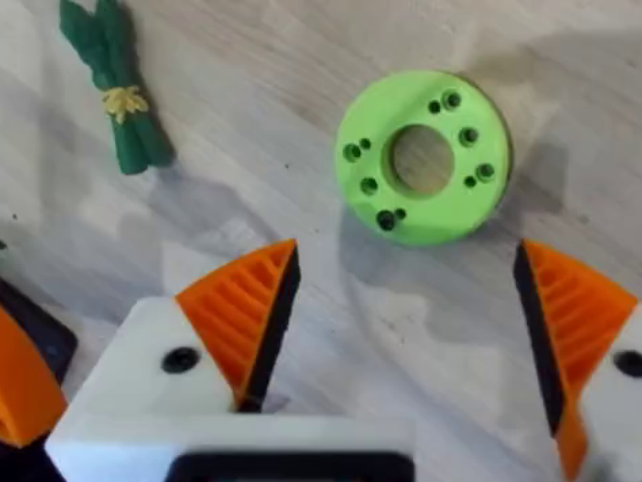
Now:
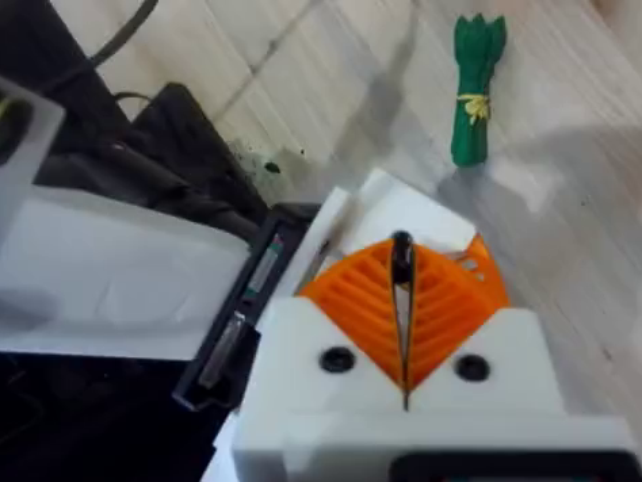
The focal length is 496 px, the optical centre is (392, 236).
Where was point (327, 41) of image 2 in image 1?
out of view
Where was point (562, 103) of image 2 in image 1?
[218, 64]
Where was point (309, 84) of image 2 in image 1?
out of view
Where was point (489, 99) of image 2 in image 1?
[148, 89]
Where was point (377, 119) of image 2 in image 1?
[62, 155]
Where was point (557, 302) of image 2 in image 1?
[315, 287]
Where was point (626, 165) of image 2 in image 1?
[309, 108]
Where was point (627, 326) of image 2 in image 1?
[393, 288]
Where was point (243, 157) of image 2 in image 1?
out of view
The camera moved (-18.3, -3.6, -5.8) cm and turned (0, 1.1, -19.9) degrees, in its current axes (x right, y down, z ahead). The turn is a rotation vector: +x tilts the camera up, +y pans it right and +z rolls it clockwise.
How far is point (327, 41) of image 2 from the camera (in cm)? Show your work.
Same point in image 1: out of view, so can't triangulate
Depth ≈ 38.5 cm
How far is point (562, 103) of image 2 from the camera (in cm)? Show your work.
Same point in image 1: (218, 64)
Lens distortion: small
Corrected for the turn = (218, 64) rotated by (0, -1.1, 19.9) degrees = (277, 12)
Disparity in x = 277 - 562 = -285 px
Pixels from centre = 277 - 392 = -115 px
Depth = (focal length * move right - pixels from centre * move ahead) / disparity = (496 * (-18.3) - (-115) * (-5.8)) / (-285) = (-9076.8 - 667) / (-285) = -9743.8 / (-285) = 34.2 cm
